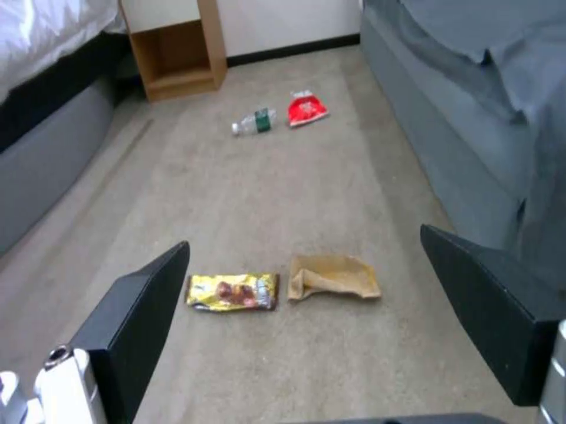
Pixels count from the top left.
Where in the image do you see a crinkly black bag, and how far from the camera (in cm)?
I can't find the crinkly black bag in this picture.
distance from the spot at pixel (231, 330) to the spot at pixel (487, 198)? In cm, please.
49.8 cm.
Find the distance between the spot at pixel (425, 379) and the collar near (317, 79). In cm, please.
I'd need a view that shows the collar, and this one doesn't.
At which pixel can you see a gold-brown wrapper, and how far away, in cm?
(232, 291), 62.3 cm
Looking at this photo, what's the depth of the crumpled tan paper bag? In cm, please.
57.2 cm.
